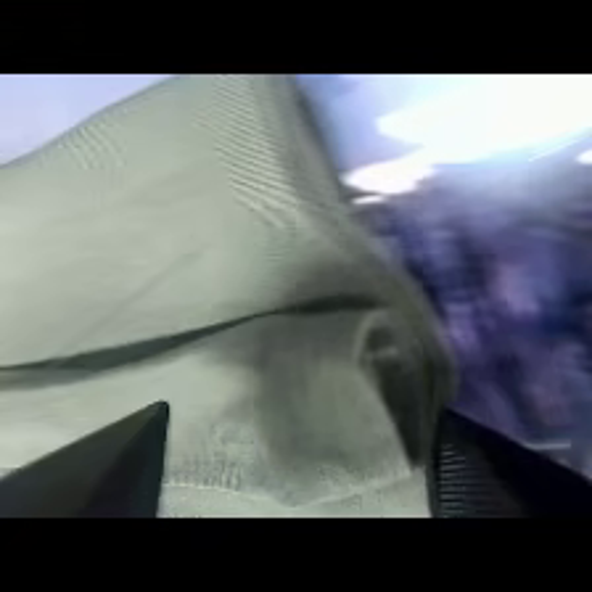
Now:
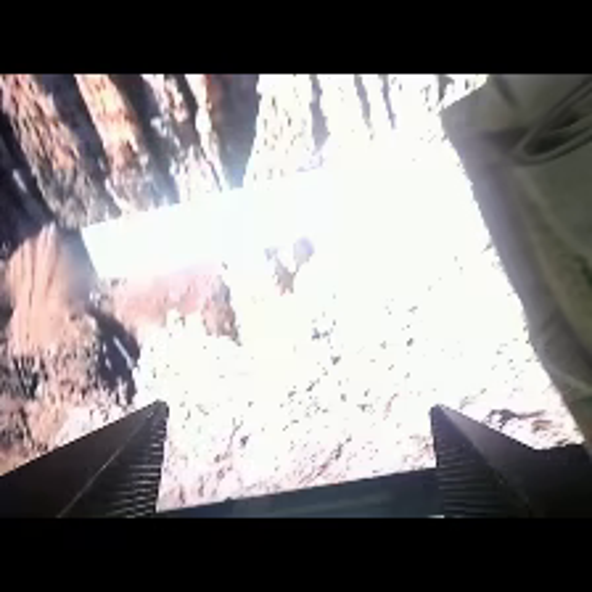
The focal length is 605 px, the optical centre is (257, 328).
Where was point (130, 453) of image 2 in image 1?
on the gripper
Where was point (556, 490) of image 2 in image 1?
on the gripper
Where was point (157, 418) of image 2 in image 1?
on the gripper
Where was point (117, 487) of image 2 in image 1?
on the gripper
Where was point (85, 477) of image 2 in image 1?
on the gripper
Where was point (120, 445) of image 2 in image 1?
on the gripper
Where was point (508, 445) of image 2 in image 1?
on the gripper
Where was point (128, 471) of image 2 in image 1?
on the gripper
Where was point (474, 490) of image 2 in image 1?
on the gripper
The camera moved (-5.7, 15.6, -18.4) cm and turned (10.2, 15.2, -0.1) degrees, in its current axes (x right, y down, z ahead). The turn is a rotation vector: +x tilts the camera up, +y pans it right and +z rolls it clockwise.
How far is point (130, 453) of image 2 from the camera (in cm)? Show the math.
In image 1: it moves with the camera, so can't triangulate
Depth ~ 14.2 cm
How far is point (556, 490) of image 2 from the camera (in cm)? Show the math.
In image 1: it moves with the camera, so can't triangulate
Depth ~ 11.2 cm
